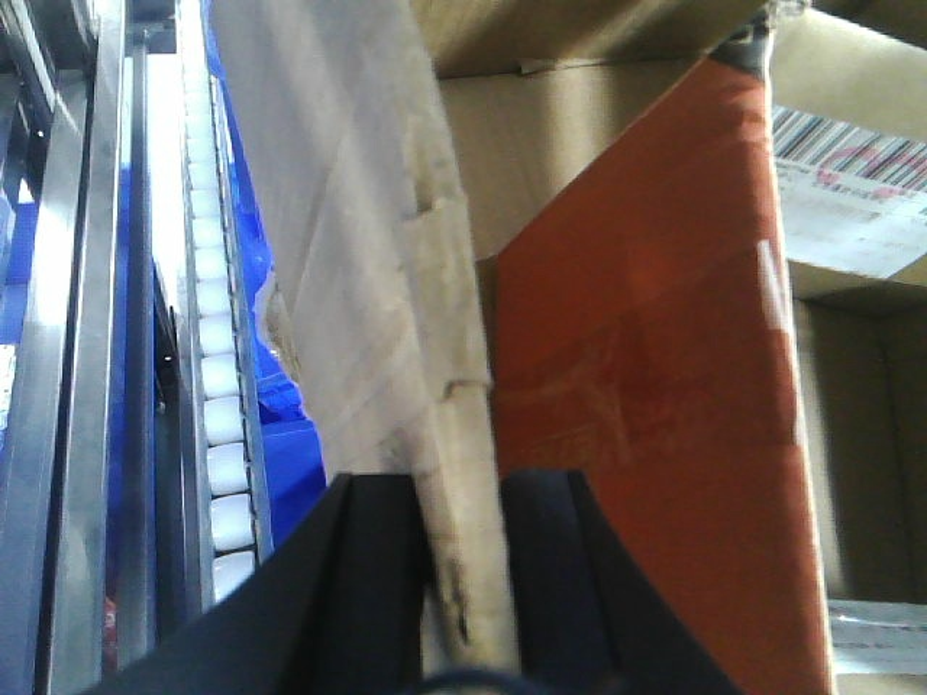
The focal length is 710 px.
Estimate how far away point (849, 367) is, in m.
0.35
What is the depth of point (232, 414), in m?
0.46
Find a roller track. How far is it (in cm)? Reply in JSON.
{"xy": [219, 364], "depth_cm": 46.6}
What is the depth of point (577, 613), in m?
0.07
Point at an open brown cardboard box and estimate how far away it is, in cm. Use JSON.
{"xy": [364, 217], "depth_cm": 10.8}
